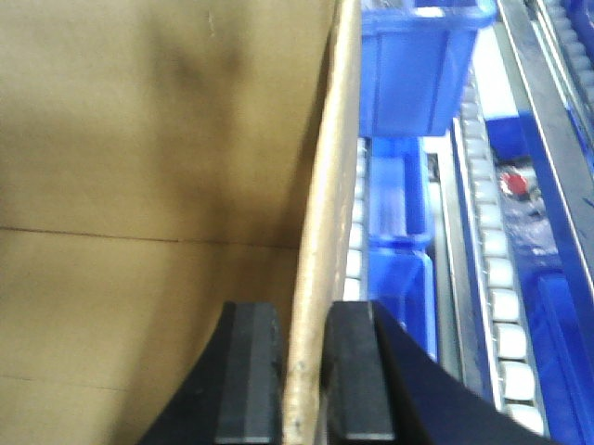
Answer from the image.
The camera sees point 141,213 at a depth of 35.0cm.
The distance of point 213,340 from point 174,165 is about 22.6cm.
Along the camera's viewing axis, point 342,146 is 14.6cm out.
Between point 213,340 and point 64,41, the one lying at greater depth is point 64,41.
Between point 64,41 and point 342,146, the distance is 18.4cm.
The vector from point 489,284 to point 457,391 has a length of 41.8cm.
In this image, the depth of point 457,391 is roughly 7.7cm.
In camera coordinates, point 174,165 has a depth of 31.0cm.
